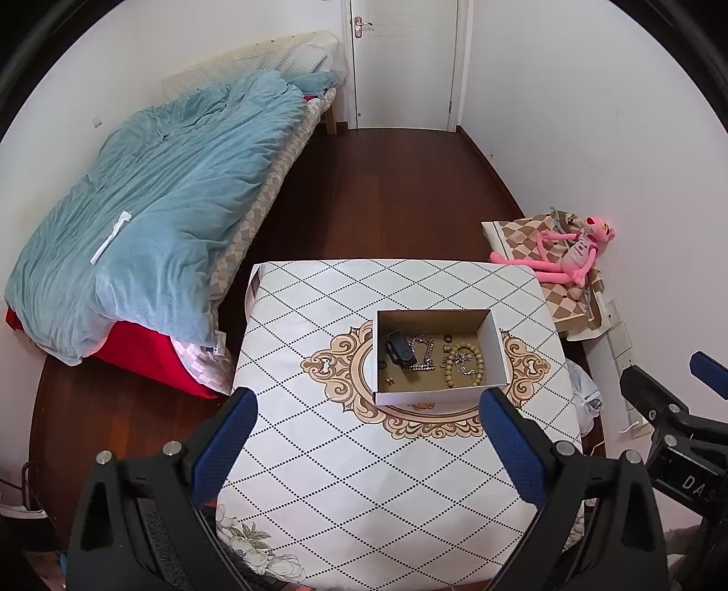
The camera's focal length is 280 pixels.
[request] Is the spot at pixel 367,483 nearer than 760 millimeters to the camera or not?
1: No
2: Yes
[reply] 2
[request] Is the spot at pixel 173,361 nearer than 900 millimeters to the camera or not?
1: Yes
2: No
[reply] 1
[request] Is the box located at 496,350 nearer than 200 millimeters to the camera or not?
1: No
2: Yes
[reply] 1
